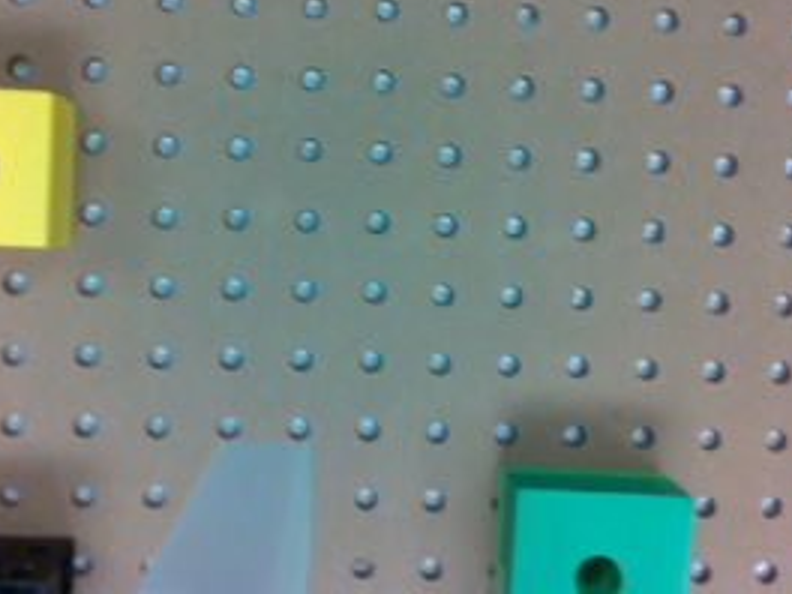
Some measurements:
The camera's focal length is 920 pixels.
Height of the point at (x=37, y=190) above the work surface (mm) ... 30
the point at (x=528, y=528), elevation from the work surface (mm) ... 32
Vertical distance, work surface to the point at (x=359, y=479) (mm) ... 0
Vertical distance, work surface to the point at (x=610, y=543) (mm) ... 31
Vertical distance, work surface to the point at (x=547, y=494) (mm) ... 31
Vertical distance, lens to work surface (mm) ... 330
